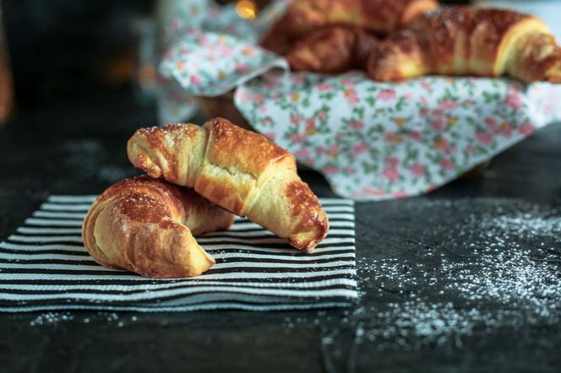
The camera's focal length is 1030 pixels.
(1) need distance the golden brown croissant near (234, 175) to pixel (103, 312)
Solution: 0.114 meters
(2) How far into the scene is the golden brown croissant near (234, 175), counting from the camera?
Solution: 0.608 meters
(3) Give the depth of pixel (437, 281) relative to the camera.
Solution: 0.586 meters
(4) Seen from the camera, which is farther off, pixel (177, 169) or pixel (196, 73)?
Solution: pixel (196, 73)
